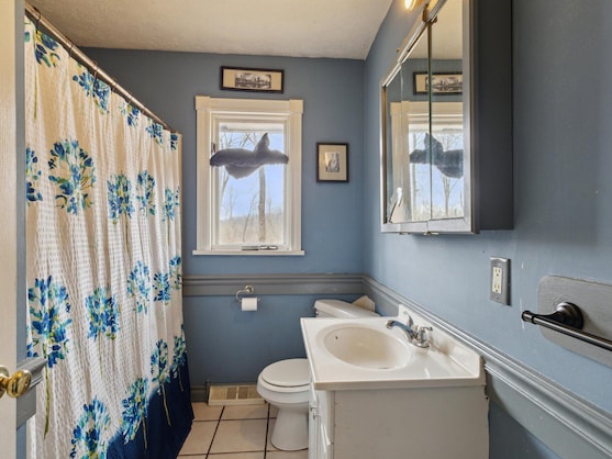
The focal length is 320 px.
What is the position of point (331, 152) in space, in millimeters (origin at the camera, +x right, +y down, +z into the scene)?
(182, -553, 2268)

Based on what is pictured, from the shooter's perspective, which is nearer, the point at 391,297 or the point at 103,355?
the point at 103,355

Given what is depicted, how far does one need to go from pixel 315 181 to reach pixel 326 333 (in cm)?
121

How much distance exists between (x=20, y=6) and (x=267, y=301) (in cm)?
187

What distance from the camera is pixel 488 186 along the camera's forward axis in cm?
81

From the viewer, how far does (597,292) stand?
0.58m

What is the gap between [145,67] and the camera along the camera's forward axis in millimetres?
2188

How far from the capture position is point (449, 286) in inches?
44.2

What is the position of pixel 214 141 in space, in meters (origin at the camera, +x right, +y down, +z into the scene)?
(-0.65, -0.63, 2.26)

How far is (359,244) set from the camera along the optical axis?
2312 millimetres

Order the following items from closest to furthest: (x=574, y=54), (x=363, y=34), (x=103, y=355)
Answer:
(x=574, y=54) < (x=103, y=355) < (x=363, y=34)

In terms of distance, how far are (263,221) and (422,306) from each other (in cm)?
131

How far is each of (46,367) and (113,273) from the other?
438 mm

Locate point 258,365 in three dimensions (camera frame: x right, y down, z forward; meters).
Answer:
(-0.33, 0.96, 2.25)

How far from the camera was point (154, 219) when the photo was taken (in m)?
1.76

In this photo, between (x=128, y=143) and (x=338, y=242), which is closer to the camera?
(x=128, y=143)

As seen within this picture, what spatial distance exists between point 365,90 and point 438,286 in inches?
63.1

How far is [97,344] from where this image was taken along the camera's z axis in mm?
1249

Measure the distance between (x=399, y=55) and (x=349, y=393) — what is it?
134 centimetres

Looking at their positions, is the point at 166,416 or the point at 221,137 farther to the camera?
the point at 221,137

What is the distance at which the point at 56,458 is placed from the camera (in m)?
1.02

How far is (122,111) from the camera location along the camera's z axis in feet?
4.82

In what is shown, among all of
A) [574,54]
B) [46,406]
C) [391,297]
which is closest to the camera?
[574,54]
